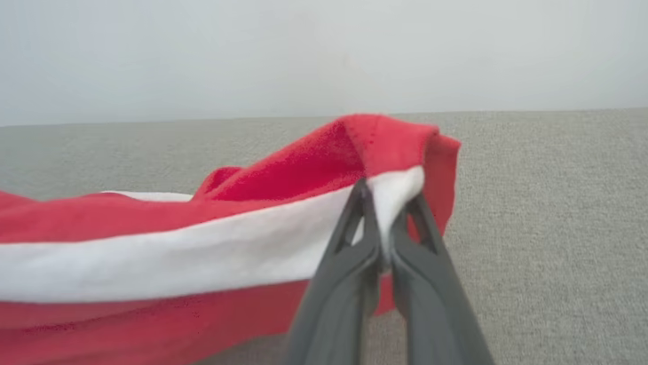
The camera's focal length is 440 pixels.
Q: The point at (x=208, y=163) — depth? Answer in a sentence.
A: The range from the camera to the point at (x=208, y=163) is 37.6 cm.
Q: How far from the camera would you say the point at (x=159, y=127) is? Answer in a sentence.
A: The z-distance from the camera to the point at (x=159, y=127) is 47.0 cm.
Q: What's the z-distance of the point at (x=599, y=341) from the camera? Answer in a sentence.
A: Seen from the camera, the point at (x=599, y=341) lies at a depth of 17.3 cm.
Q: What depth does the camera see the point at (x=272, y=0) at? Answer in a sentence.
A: From where the picture was taken, the point at (x=272, y=0) is about 55.5 cm away.
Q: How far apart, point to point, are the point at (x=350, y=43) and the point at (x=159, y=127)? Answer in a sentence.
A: Between the point at (x=350, y=43) and the point at (x=159, y=127), the distance is 24.4 cm.
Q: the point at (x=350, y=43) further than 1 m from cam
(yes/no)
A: no
